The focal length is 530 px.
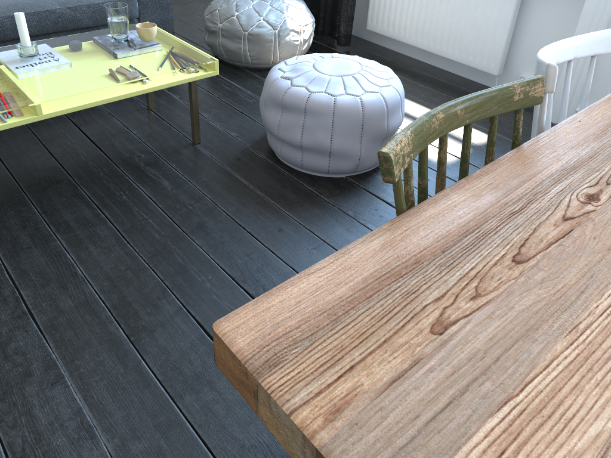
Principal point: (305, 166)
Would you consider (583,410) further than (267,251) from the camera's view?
No

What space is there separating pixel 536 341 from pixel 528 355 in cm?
3

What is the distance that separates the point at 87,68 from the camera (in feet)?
35.2

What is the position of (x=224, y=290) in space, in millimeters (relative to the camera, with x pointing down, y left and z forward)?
(377, 248, 1600)

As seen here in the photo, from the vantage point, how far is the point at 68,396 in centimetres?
127

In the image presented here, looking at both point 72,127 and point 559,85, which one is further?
point 559,85

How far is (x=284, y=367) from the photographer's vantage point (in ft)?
1.78

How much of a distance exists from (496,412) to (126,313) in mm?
1225

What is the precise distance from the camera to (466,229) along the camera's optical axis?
750 millimetres

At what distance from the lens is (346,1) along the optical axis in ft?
10.9

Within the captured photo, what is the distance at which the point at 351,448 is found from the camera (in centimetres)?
48

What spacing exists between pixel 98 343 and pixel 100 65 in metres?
10.4

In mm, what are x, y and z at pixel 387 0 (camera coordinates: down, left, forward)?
(-1044, -517, 3311)

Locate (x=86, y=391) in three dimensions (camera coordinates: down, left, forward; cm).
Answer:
(55, 54, 129)

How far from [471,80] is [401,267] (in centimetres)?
269

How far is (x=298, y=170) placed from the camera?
7.21 ft

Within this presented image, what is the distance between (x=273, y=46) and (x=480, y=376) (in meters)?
2.63

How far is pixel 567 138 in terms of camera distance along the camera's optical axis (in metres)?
1.01

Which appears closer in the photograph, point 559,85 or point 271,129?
point 271,129

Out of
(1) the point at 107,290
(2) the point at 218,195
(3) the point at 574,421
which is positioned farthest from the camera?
(2) the point at 218,195

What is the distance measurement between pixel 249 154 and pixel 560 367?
1.82 meters

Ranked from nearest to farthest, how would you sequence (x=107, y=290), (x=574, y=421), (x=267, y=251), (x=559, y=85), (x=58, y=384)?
(x=574, y=421), (x=58, y=384), (x=107, y=290), (x=267, y=251), (x=559, y=85)

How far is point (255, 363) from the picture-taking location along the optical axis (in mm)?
543
